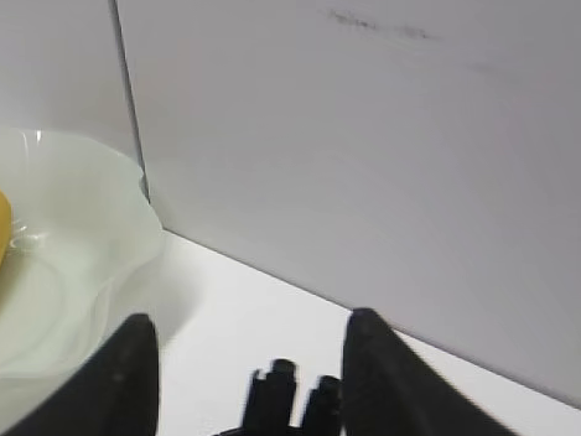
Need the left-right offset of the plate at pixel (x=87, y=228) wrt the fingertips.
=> Approximately 95 mm left.
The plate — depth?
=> I'd say 363 mm.
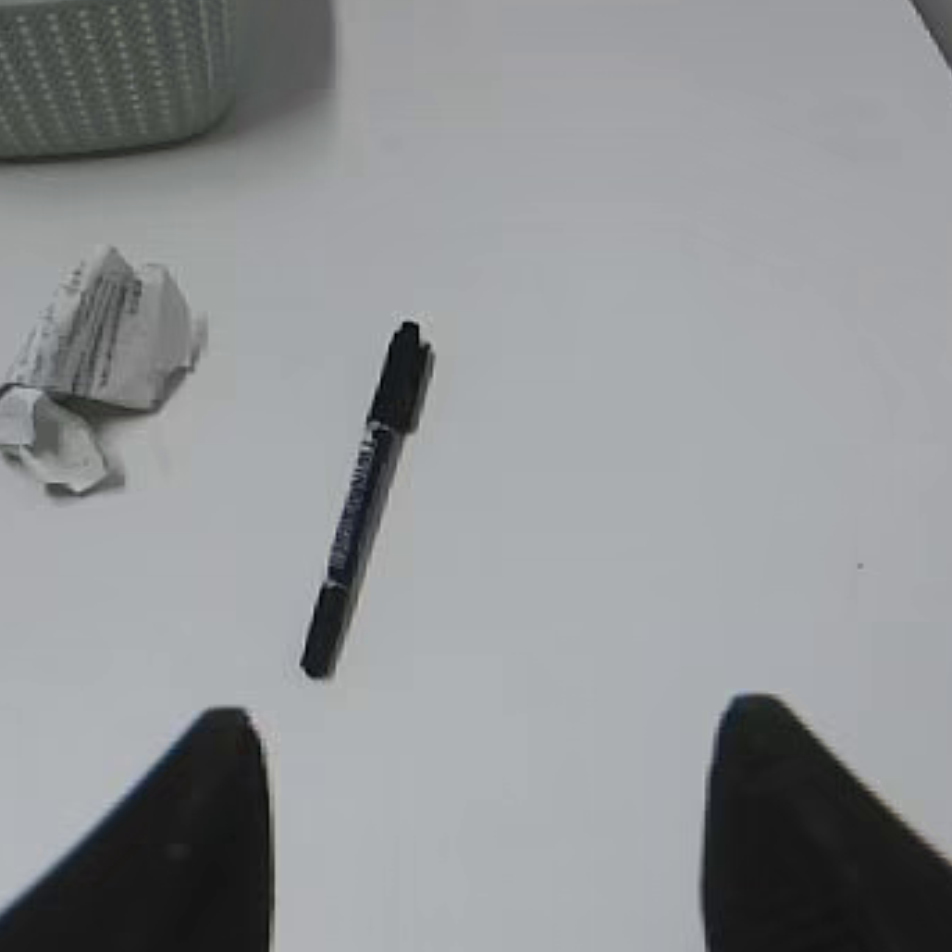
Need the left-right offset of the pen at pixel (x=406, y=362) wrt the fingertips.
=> Approximately 23 mm left.
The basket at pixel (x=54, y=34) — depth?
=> I'd say 472 mm.
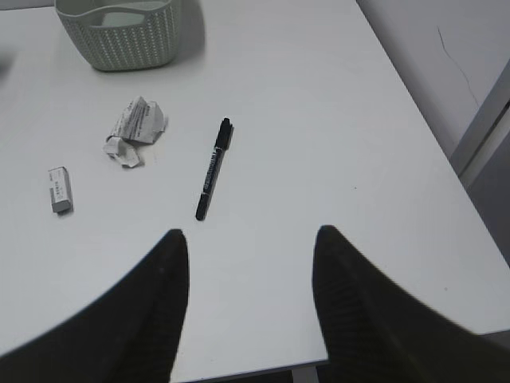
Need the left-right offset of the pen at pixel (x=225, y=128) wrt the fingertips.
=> Approximately 25 mm left.
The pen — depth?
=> I'd say 446 mm.
